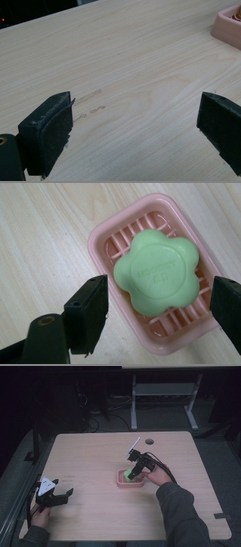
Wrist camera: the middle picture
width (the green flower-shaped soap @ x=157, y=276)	0.06 meters
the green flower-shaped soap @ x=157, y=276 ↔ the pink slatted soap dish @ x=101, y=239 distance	0.06 meters
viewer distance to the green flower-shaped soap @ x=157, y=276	0.11 meters
